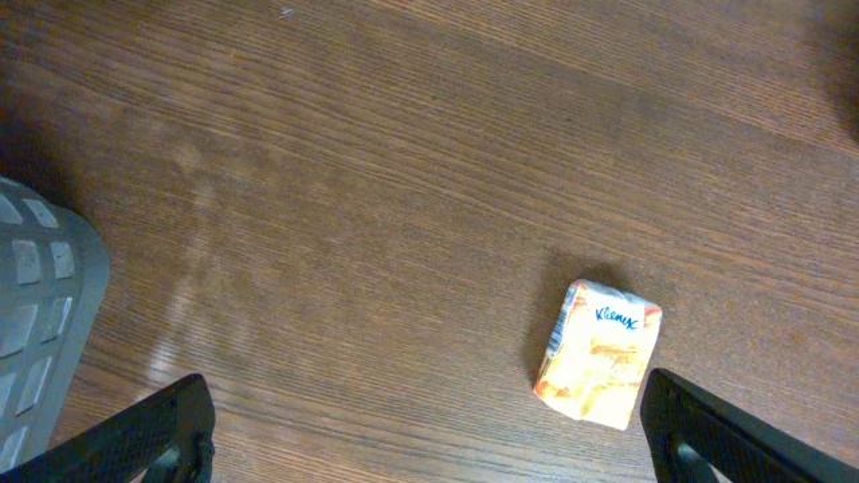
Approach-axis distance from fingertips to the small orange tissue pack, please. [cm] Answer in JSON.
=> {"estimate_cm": 13.2}
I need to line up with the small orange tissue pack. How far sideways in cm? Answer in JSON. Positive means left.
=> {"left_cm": -10.2}
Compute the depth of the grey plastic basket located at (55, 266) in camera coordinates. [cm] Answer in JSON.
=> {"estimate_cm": 20.4}
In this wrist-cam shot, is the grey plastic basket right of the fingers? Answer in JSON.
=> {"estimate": false}
